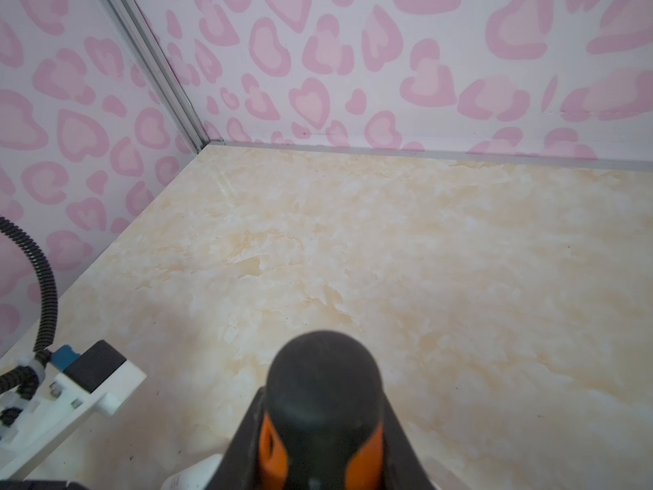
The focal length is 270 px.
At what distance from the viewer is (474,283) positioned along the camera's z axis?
26.4 centimetres

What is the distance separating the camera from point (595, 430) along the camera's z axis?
18.8cm

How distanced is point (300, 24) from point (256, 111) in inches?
6.60

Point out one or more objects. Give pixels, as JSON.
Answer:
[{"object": "screwdriver", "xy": [323, 404]}]

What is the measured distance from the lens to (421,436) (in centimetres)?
20.3

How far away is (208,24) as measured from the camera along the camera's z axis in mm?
413

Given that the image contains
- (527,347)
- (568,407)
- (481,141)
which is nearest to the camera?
(568,407)

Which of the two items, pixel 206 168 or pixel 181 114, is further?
pixel 181 114

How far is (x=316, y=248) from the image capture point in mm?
330

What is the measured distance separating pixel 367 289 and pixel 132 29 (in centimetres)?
53.8

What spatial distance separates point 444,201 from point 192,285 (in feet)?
1.053

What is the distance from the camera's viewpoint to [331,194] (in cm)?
38.0

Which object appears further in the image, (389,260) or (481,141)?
(481,141)

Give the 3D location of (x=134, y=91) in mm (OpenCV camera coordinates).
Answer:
(-346, -259, 482)

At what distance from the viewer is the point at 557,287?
0.811ft

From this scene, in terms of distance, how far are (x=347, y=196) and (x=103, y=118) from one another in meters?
0.435

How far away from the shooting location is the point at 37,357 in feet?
0.594

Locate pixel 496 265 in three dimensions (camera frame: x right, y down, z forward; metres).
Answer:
(0.162, 0.018, 0.271)
